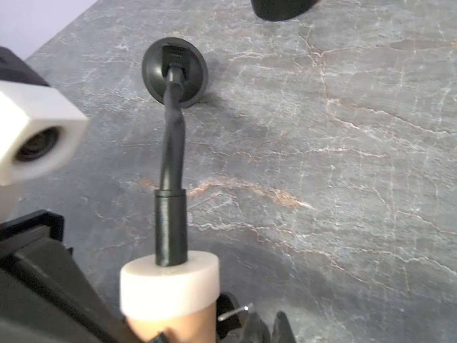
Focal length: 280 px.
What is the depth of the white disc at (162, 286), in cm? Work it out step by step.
Actual span ≈ 4.6 cm
Edges: (119, 291), (219, 281)
Apparent span = sqrt((219 - 119)^2 + (291 - 281)^2) = 100 px
Depth = focal length * actual span / apparent span = 280 * 4.6 / 100 = 12.9 cm
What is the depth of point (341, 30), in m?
0.313
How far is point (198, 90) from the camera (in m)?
0.300
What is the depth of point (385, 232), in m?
0.189
